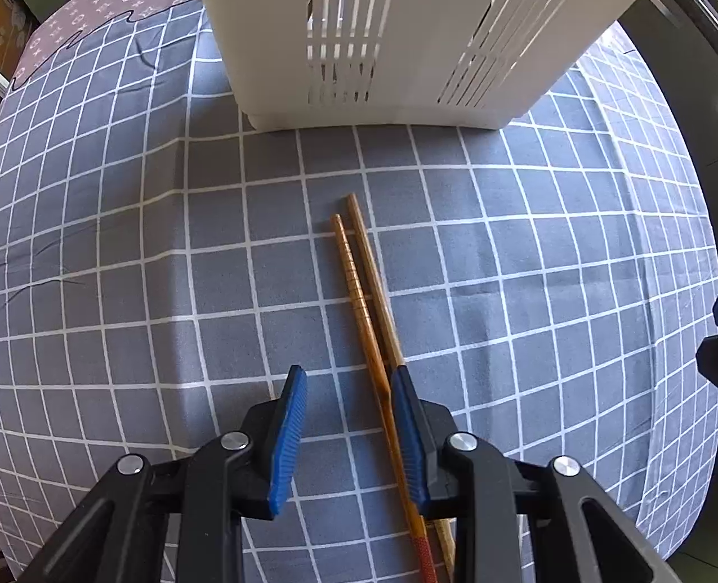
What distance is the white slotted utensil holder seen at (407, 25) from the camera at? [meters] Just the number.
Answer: 0.084
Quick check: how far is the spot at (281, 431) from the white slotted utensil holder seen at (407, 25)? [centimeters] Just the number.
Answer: 12.5
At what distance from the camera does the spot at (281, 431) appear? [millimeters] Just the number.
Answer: 83
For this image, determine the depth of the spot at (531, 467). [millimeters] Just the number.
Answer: 72
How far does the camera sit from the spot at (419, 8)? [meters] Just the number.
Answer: 0.076
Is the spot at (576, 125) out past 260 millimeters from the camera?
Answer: No
